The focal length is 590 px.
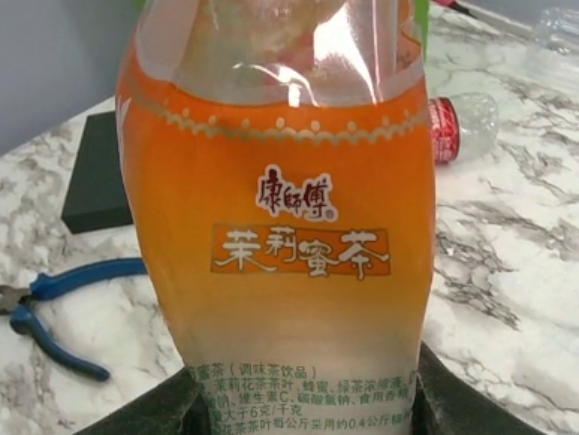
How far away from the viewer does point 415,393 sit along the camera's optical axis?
0.10 metres

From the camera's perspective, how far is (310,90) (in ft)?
0.24

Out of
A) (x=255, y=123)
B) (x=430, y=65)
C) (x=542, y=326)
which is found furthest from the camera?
(x=430, y=65)

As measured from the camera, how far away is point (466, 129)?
53.4 centimetres

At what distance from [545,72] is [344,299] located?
0.65 meters

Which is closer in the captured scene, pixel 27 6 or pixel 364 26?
pixel 364 26

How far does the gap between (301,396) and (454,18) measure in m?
0.74

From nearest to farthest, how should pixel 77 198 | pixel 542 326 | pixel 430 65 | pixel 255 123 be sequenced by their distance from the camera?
1. pixel 255 123
2. pixel 542 326
3. pixel 77 198
4. pixel 430 65

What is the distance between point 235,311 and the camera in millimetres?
80

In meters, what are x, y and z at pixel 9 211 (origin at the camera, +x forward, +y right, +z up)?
(0.633, -0.286, 0.005)

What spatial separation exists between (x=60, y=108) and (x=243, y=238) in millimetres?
756

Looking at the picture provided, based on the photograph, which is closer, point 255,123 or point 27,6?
point 255,123

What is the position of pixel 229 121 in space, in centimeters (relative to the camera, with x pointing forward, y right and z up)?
(7.4, -0.7, 1.2)

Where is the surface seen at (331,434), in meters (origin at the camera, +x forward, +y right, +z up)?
(0.090, 0.007, -0.034)

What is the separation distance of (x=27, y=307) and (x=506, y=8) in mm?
633

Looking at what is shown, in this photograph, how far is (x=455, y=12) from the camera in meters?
0.75

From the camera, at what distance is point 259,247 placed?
7.8 cm

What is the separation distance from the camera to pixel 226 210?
0.253 ft

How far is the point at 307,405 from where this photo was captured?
0.09 metres

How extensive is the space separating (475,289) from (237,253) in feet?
1.37

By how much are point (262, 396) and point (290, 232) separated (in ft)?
0.09

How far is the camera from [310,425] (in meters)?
0.09

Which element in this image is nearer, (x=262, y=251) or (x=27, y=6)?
(x=262, y=251)
